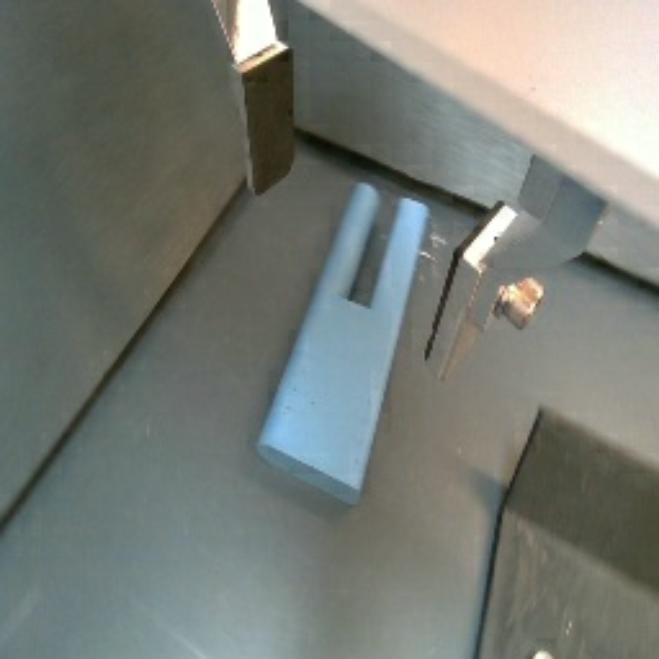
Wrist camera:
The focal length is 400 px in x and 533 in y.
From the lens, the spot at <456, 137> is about 28 cm away.
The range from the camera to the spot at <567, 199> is 8 cm.
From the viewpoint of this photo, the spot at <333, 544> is 19 cm away.
